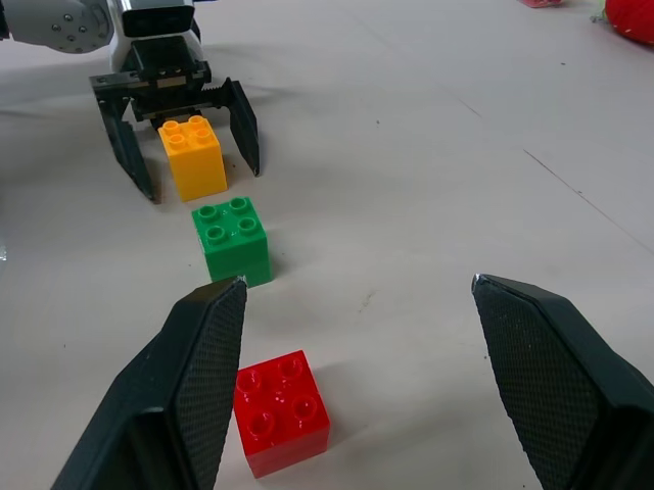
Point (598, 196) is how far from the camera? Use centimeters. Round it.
28 centimeters
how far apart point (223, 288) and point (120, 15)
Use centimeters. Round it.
25 centimeters
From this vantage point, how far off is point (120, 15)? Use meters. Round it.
0.25 meters
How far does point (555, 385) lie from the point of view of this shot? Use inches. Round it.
3 inches
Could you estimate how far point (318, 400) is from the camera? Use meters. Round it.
0.14 meters
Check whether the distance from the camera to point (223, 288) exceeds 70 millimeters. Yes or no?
Yes
